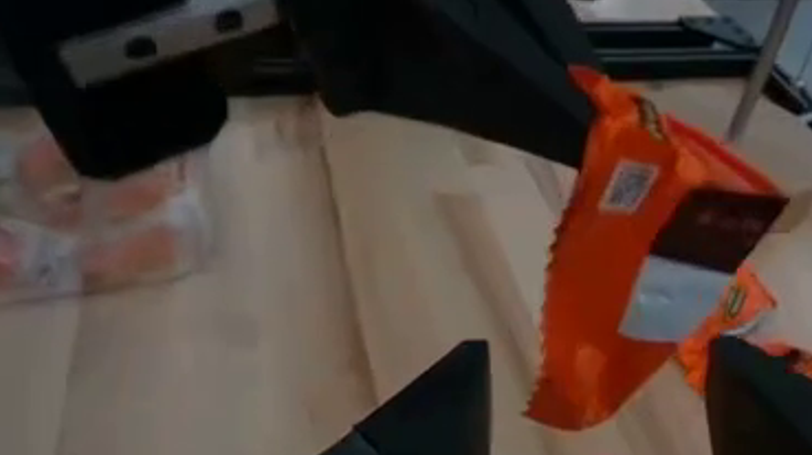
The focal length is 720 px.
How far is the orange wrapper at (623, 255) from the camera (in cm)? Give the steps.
True size ~ 3.1 cm
Endpoints: (555, 246), (736, 270)
Size in pixels = sqrt((736 - 555)**2 + (270 - 246)**2) = 183 px
Distance from the camera = focal length * true size / size in pixels = 720 * 3.1 / 183 = 12.2 cm
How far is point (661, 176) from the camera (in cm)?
11.4
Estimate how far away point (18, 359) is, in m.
0.34
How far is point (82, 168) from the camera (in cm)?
16.6
